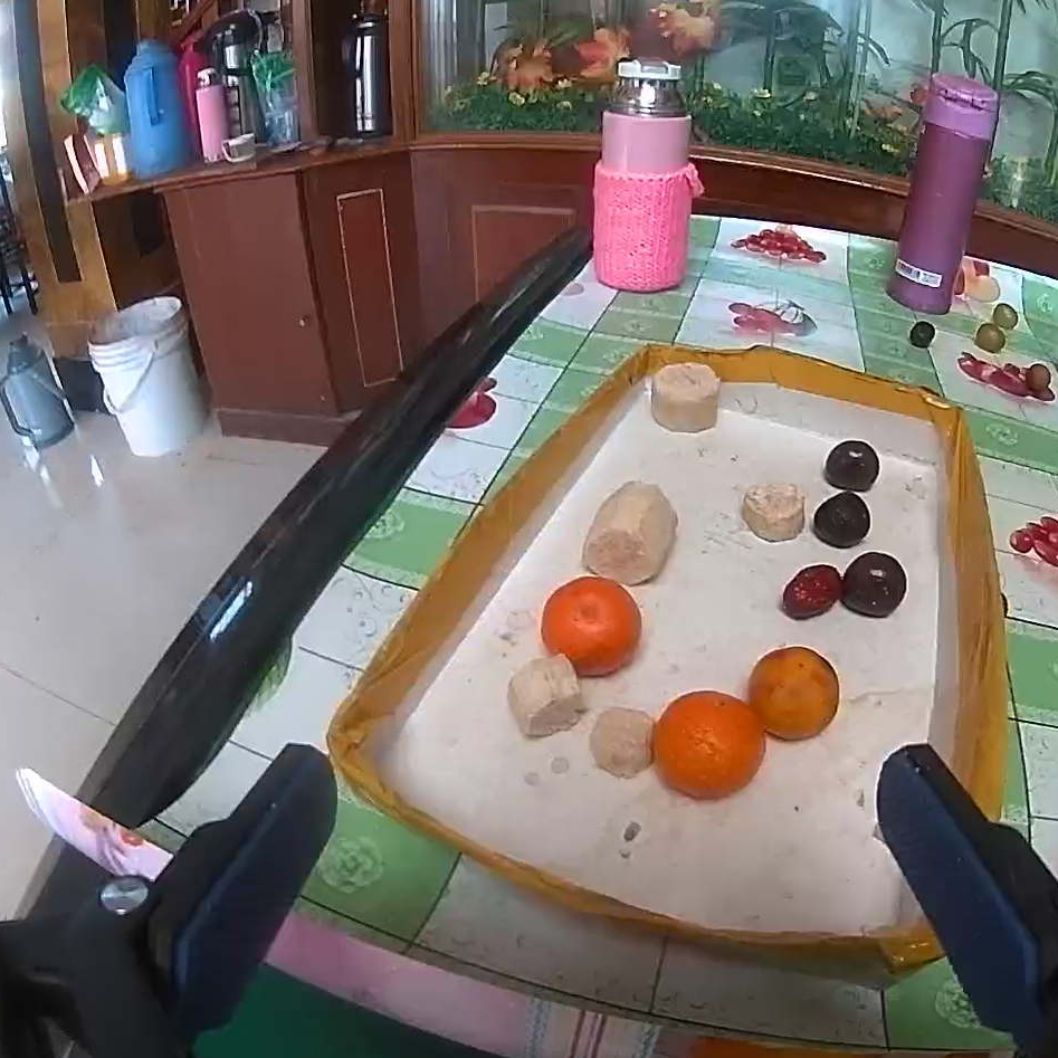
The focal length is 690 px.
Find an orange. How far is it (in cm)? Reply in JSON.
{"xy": [711, 735], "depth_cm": 20.3}
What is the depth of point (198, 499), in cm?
147.5
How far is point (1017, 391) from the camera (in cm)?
44.7
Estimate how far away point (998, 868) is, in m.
0.070
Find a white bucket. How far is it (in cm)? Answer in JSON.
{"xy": [140, 352], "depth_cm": 140.3}
